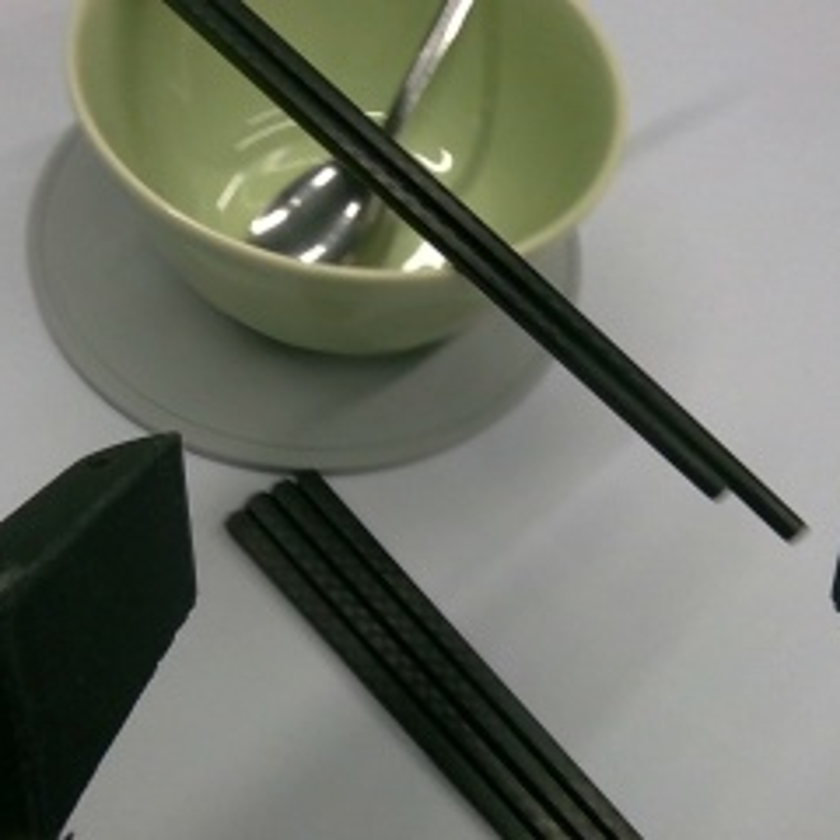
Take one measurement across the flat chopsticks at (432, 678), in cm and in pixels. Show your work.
Actual span ≈ 2.2 cm
Edges: (393, 714), (467, 649)
Span in pixels = √((467 - 393)² + (714 - 649)²) = 98 px
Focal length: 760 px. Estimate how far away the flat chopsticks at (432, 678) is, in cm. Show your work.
Depth = focal length × actual span / span in pixels = 760 × 2.2 / 98 = 17.1 cm
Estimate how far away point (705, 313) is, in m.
0.241
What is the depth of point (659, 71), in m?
0.291
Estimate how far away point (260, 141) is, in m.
0.219
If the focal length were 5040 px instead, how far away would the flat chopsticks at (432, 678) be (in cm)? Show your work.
Depth = focal length × actual span / span in pixels = 5040 × 2.2 / 98 = 113.1 cm
